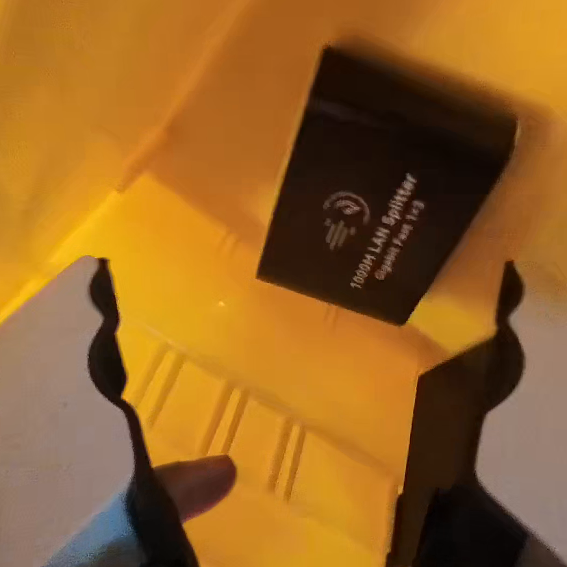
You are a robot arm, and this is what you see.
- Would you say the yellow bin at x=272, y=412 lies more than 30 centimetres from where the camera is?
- no
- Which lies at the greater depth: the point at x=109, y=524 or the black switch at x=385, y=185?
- the black switch at x=385, y=185
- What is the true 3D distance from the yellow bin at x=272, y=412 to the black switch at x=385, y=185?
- around 8.0 centimetres
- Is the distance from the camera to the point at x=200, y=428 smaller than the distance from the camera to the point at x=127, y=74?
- no
